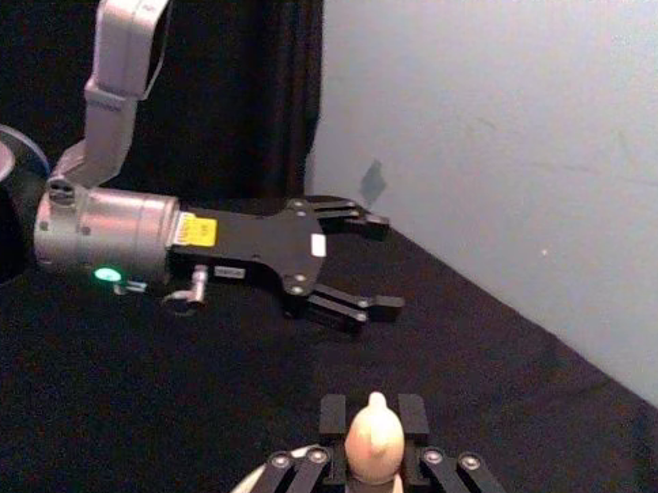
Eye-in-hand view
Q: Need depth of the spot at column 288, row 52 from the camera.
A: About 90.6cm.
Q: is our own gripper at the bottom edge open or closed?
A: closed on a pale rounded object
Q: Camera distance of the point at column 120, row 83?
A: About 24.5cm.
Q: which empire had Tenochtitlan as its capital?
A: the Aztec Empire
Q: Depth reading at the point at column 261, row 245?
A: About 34.4cm.
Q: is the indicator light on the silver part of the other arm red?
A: No, it's glowing green.
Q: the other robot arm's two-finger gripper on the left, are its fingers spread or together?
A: spread apart
